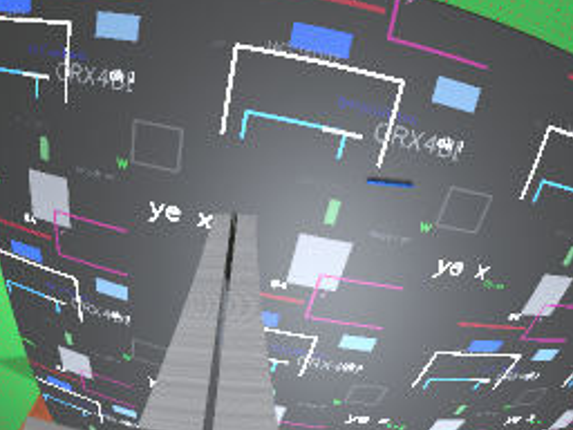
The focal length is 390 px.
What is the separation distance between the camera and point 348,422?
527mm

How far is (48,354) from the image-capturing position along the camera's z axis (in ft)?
1.670

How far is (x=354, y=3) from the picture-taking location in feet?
0.864

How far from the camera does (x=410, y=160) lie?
1.064ft

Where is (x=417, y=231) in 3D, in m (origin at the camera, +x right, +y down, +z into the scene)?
(0.124, 0.018, 0.359)

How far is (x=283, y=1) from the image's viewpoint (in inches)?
10.44

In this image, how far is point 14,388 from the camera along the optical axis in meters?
1.840

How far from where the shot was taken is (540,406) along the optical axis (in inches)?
20.61

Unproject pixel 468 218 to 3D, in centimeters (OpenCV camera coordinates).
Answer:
(17.5, 0.7, 35.0)

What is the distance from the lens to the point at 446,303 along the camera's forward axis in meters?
0.403

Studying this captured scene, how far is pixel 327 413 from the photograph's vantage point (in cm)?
51.5

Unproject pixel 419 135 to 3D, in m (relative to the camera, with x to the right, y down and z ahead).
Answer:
(0.113, -0.065, 0.313)
